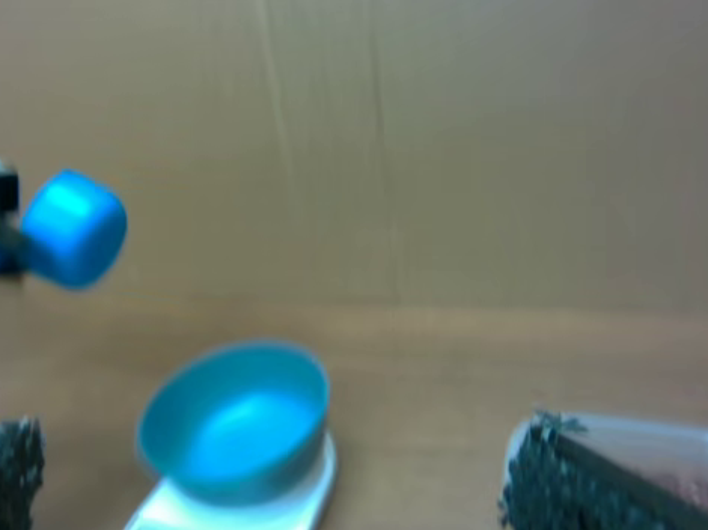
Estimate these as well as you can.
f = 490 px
hand move to the white scale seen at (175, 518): 9.6 centimeters left / 30.4 centimeters down / 22.3 centimeters forward
